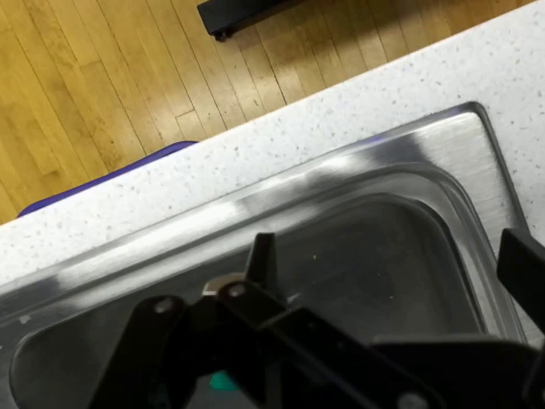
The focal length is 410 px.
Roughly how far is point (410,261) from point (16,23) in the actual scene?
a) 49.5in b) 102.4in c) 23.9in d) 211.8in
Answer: a) 49.5in
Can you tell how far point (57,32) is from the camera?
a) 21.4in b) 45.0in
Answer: b) 45.0in
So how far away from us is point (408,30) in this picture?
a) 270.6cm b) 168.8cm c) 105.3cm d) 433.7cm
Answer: c) 105.3cm
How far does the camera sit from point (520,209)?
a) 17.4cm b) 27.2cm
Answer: b) 27.2cm
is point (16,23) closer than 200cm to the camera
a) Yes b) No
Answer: a) Yes
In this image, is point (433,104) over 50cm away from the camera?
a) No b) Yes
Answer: a) No
